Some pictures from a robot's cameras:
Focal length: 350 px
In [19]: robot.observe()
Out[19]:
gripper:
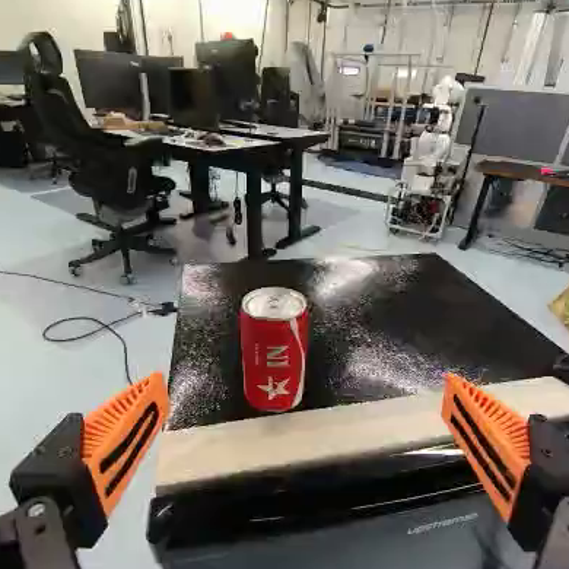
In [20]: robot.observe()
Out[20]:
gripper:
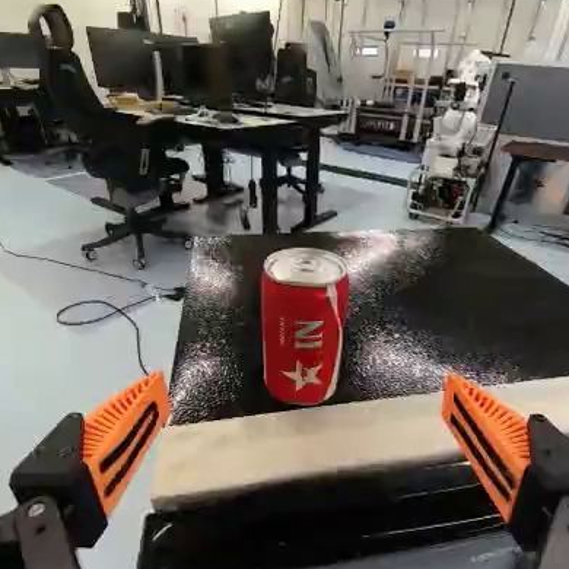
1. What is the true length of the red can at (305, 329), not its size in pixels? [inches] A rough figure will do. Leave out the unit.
4
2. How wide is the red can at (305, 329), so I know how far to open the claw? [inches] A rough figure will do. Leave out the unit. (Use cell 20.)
2
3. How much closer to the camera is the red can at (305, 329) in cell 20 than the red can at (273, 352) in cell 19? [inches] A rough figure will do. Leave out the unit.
3
